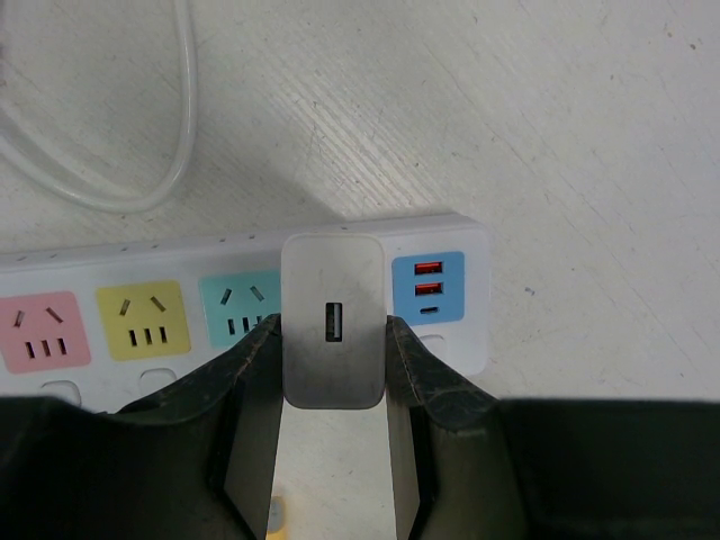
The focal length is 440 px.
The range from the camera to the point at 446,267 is 0.20 metres.
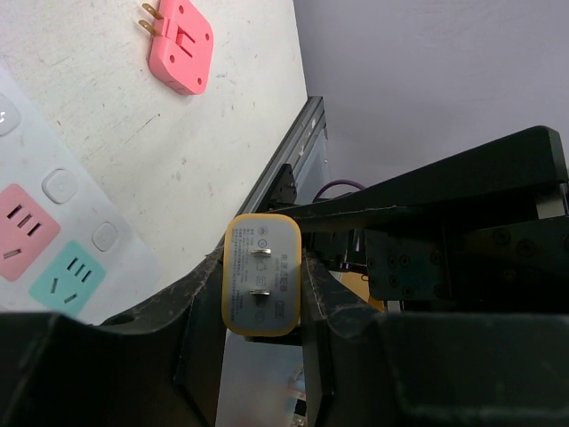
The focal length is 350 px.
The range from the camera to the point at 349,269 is 0.41 metres.
